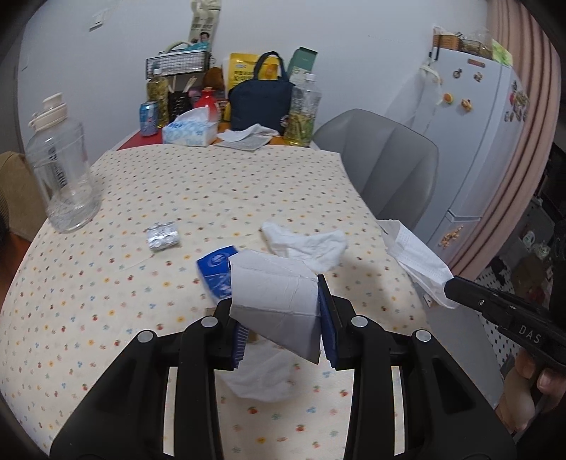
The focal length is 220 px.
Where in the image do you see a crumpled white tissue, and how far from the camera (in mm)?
[308,244], 258 mm

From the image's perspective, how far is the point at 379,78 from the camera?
0.864 metres

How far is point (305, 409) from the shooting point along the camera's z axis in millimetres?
147

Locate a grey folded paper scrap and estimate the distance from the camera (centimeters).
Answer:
(272,301), 8.6 centimeters

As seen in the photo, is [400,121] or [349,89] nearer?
[349,89]

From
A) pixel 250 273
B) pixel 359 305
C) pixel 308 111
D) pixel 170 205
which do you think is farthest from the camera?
pixel 308 111

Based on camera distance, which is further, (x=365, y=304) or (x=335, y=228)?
(x=335, y=228)

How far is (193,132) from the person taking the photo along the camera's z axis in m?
0.493

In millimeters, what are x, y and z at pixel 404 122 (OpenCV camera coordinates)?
(708, -609, 1018)

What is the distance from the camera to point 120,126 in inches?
30.69

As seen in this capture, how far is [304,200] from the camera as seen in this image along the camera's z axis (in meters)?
0.405

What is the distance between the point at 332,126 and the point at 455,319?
4.718ft

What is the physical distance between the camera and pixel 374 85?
0.894m

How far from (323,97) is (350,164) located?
0.446 meters

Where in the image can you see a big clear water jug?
(62,170)

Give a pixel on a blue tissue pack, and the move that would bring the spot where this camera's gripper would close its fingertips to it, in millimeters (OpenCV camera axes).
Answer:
[216, 272], offset (-72, 15, 95)

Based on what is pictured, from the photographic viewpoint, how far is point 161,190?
0.360 m

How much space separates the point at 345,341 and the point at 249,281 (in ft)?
0.148

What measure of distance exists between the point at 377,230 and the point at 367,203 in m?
0.391

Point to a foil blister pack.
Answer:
(163,240)

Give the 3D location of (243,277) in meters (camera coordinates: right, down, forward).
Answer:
(-0.016, 0.021, 0.087)

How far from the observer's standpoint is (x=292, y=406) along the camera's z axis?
0.149 m
